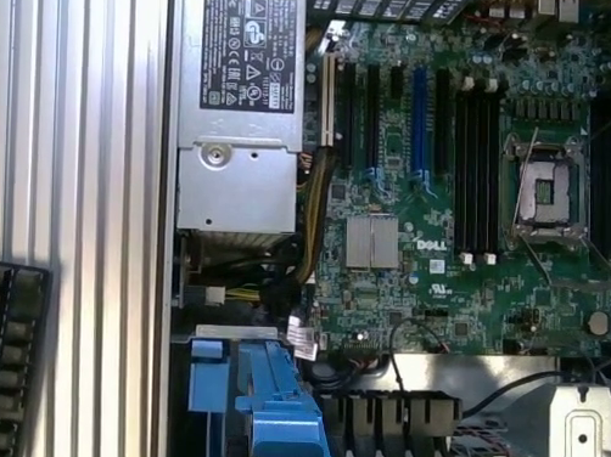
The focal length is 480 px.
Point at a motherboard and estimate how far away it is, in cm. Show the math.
Pixel: (481, 219)
Edge pixels: (469, 16), (469, 353)
Size in pixels = 353 - 16 = 337 px
True size ~ 29.0 cm
Distance from the camera = focal length * true size / size in pixels = 480 * 29.0 / 337 = 41.3 cm
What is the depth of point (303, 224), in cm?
32.3
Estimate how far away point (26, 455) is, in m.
0.403
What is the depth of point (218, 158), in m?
0.252
